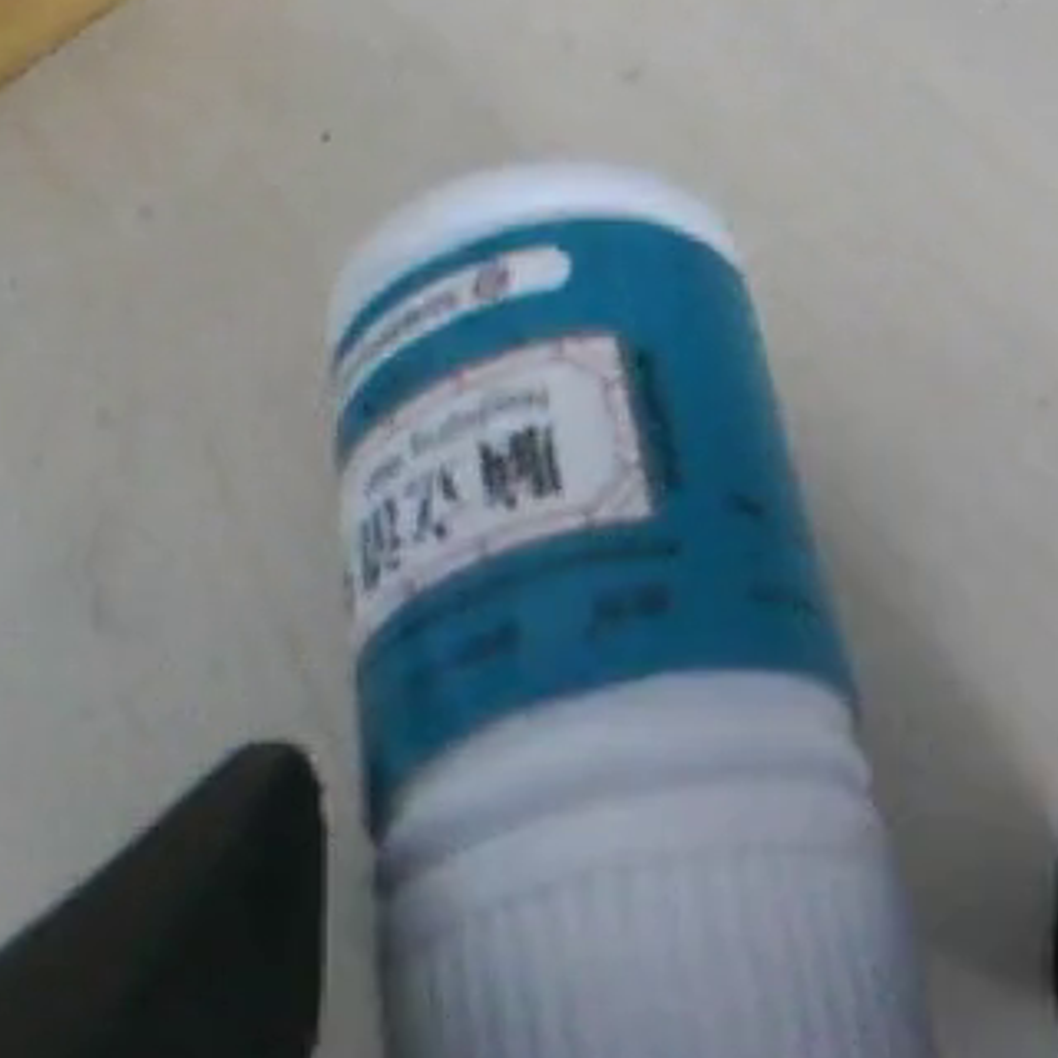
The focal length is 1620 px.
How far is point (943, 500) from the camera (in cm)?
15.4
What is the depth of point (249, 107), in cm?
18.7
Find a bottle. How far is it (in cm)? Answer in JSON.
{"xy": [652, 953], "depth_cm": 9.7}
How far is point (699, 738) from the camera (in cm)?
10.2
